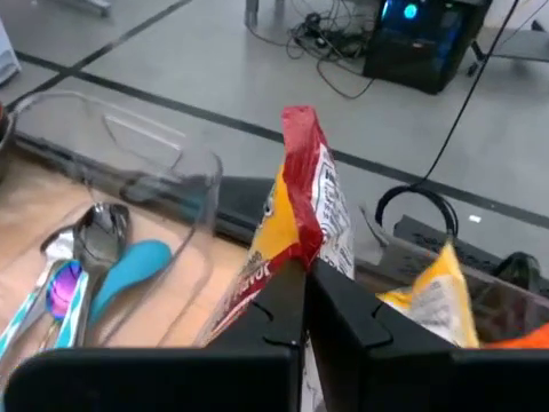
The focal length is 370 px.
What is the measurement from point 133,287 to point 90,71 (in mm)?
2104

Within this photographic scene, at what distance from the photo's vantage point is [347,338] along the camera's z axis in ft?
0.218

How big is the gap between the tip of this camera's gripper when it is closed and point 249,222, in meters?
0.210

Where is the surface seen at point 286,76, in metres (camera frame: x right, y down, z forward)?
(0.068, -0.741, 2.113)

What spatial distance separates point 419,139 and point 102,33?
2006 millimetres

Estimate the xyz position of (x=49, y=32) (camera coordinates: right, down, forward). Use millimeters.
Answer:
(-1404, -1082, 2261)

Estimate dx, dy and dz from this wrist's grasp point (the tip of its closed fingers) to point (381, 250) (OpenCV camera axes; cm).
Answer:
(7.7, 1.6, 18.8)

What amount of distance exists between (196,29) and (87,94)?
3.042ft

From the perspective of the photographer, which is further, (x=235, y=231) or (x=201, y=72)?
(x=201, y=72)

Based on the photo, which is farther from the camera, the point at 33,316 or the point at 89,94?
the point at 89,94

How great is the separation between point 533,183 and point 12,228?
1.947 metres

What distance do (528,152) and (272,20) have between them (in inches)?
71.09

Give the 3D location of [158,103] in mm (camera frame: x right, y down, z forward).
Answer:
(-586, -516, 1851)

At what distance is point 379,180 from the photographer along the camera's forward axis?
5.248ft

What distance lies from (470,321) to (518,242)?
156.2cm

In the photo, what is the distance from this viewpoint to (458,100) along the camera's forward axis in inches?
81.77

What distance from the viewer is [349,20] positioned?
2549mm

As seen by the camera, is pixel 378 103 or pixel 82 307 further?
pixel 378 103

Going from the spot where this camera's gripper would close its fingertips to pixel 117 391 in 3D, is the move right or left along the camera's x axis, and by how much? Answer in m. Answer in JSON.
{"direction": "left", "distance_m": 0.024}

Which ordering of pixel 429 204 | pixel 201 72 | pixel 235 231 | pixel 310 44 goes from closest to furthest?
pixel 235 231, pixel 429 204, pixel 201 72, pixel 310 44

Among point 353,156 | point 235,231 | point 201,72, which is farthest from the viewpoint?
point 201,72

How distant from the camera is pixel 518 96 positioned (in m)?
2.155

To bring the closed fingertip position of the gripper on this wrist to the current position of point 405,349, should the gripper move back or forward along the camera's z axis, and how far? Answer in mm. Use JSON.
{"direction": "back", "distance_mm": 52}

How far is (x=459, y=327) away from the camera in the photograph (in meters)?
0.149

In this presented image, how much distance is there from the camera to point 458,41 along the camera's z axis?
1919 mm

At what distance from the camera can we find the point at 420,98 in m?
2.058

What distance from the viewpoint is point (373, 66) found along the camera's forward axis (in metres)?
2.140
